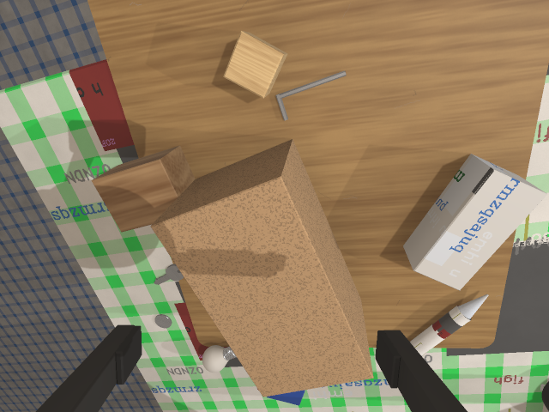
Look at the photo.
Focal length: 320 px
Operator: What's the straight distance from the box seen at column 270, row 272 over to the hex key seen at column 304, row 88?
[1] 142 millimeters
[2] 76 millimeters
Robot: [1] 142 millimeters
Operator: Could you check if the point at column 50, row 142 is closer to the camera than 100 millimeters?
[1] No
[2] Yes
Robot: [1] No
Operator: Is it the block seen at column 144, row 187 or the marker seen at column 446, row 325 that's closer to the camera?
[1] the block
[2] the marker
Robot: [1] the block
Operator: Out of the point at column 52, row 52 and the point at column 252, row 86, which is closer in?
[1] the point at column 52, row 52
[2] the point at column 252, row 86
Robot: [2] the point at column 252, row 86
